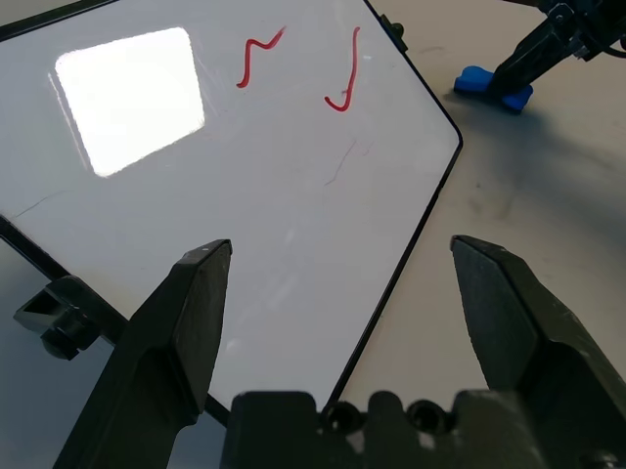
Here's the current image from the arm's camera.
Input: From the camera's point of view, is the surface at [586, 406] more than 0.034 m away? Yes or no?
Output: Yes
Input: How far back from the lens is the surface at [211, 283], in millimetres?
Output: Approx. 103 mm
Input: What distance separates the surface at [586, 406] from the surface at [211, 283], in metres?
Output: Approx. 0.085 m
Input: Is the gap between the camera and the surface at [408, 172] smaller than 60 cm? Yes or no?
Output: Yes
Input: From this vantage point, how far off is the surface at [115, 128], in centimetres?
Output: Approx. 16.3 cm
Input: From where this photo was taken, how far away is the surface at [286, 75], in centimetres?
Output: Approx. 23.0 cm
